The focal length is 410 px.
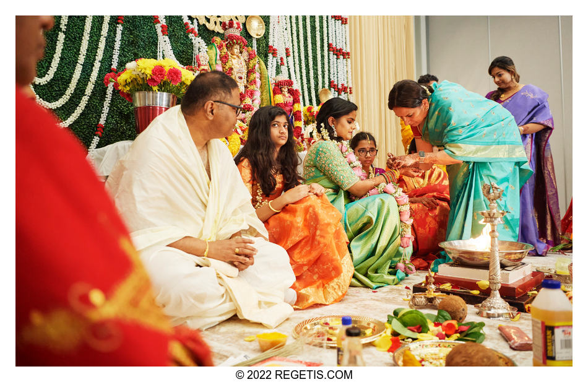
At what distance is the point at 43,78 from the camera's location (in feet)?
10.3

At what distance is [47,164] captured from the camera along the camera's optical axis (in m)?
0.49

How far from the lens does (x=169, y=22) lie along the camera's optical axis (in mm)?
3883

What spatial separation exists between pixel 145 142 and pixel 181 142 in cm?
18

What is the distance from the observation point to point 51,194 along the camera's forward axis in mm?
485

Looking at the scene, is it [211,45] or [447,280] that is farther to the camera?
[211,45]

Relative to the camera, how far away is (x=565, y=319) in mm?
1226

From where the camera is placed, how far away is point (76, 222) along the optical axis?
1.60 ft

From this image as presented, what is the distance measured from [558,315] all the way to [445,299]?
34.4 inches

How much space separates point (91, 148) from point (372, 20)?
4.77m

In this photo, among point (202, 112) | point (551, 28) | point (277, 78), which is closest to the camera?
point (202, 112)

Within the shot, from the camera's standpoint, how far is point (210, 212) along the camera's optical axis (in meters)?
2.23

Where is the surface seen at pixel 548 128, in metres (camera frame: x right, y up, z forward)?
(2.75, 0.68, 4.45)

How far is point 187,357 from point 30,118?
50cm

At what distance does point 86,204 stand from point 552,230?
16.6 feet

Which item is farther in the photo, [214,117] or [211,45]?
[211,45]

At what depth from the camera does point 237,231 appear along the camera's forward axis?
7.72 ft

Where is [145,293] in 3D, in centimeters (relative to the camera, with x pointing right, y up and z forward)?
(-19, -13, 53)

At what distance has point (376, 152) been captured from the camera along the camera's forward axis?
425 cm

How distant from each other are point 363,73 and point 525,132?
8.57 feet

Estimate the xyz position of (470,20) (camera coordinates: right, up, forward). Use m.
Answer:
(3.03, 2.93, 7.03)

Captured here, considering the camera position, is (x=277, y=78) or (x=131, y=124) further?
(x=277, y=78)

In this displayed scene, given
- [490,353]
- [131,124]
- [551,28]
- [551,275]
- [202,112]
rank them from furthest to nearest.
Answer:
[551,28], [131,124], [551,275], [202,112], [490,353]
